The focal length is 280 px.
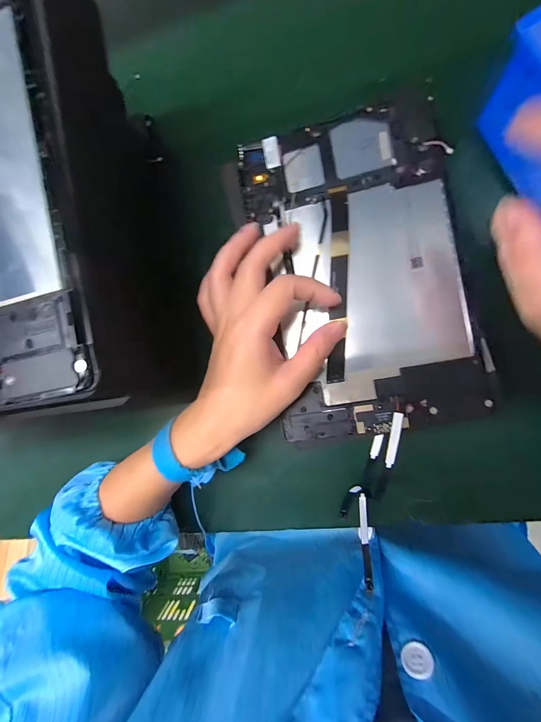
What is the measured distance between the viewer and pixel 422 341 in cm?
21.4

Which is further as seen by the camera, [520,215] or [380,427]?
[380,427]

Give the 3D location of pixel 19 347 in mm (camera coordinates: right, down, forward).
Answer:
(-113, -6, 126)

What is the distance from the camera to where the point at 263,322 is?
0.578 feet

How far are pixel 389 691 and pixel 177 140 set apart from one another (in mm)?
519

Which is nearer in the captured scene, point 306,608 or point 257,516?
point 306,608

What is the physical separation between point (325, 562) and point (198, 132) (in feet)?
1.578

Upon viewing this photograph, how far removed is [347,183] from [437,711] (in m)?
0.345

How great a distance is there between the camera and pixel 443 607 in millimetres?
217

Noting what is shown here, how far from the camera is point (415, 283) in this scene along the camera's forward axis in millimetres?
216

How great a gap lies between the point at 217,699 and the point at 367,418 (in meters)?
0.208

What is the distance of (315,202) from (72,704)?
0.378m

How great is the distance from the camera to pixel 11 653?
0.617ft

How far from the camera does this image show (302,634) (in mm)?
198

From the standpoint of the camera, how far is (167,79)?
30.6 cm

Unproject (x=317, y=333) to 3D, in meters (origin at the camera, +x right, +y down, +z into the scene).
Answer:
(0.032, -0.018, 0.192)

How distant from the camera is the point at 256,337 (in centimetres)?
17.4

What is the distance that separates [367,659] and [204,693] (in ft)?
0.359

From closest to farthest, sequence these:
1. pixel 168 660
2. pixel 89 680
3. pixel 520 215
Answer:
pixel 520 215 < pixel 89 680 < pixel 168 660

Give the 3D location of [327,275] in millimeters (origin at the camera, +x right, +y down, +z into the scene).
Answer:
(44, -65, 224)

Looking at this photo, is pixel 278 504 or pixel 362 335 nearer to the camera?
pixel 362 335

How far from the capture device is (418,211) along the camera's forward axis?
218 mm

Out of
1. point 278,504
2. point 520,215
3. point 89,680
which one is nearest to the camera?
point 520,215
